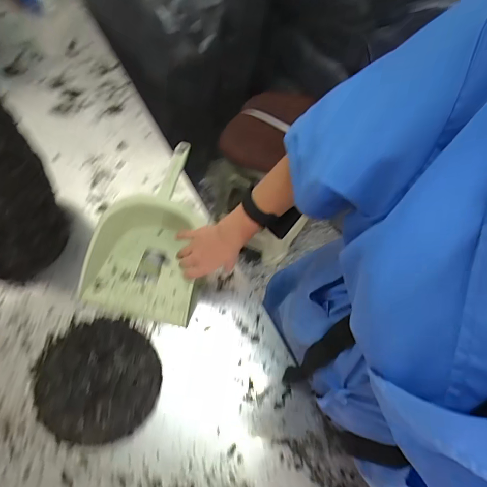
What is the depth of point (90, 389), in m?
0.580
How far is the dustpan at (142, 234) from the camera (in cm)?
70.4
